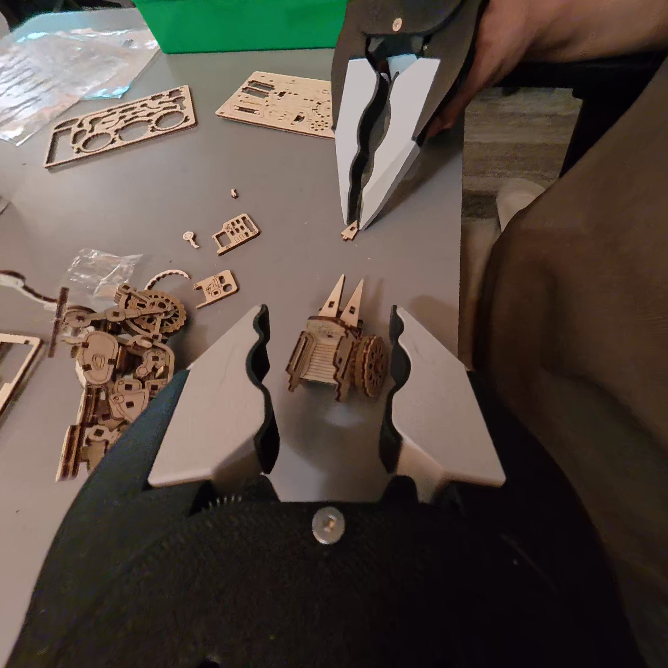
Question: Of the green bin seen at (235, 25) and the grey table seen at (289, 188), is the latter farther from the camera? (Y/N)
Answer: N

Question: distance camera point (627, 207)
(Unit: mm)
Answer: 149

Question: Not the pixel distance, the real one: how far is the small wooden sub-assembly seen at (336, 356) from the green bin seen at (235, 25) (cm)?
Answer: 46.2

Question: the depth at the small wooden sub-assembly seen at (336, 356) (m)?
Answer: 0.143

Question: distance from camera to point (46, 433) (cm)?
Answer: 17.5

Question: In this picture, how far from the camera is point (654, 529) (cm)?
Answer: 13.1

